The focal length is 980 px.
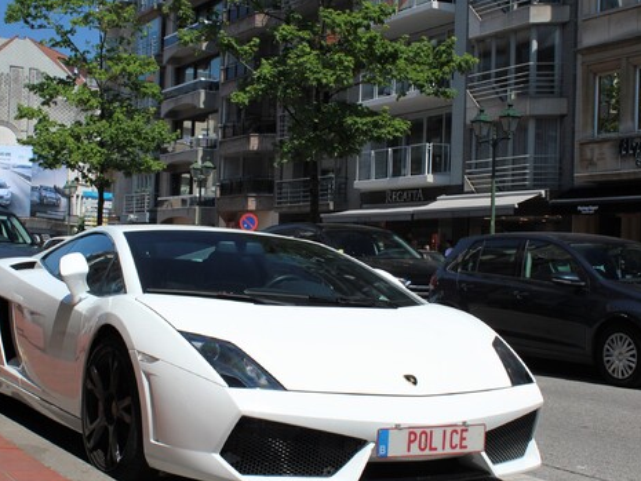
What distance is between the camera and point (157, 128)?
125 feet

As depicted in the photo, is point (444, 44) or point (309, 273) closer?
point (309, 273)

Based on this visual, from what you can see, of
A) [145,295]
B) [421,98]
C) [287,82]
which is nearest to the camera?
[145,295]

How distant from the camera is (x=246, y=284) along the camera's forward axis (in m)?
5.29

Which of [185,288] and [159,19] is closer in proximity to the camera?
[185,288]

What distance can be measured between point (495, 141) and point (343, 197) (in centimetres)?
1686

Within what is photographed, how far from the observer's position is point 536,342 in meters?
10.7

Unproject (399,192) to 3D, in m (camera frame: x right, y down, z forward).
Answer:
(2.93, -1.80, 36.68)

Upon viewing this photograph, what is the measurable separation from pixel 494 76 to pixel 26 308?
28108 mm

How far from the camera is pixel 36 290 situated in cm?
605

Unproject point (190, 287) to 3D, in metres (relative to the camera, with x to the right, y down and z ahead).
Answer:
(-0.68, 0.24, 5.10)

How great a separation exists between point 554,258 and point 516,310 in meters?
0.72

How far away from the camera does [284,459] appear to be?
161 inches

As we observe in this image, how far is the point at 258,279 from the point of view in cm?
540

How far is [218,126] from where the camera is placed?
50.8m

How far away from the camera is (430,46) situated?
2767 cm

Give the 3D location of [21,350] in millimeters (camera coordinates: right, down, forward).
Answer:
(-1891, 697, 6157)

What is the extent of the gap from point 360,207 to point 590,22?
13149mm

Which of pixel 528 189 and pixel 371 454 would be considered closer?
pixel 371 454

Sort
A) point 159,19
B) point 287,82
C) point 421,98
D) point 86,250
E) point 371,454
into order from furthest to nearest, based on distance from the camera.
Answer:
point 159,19
point 421,98
point 287,82
point 86,250
point 371,454

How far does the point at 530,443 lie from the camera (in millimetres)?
4690

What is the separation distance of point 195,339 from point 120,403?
625 millimetres

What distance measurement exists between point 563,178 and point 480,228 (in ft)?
11.4
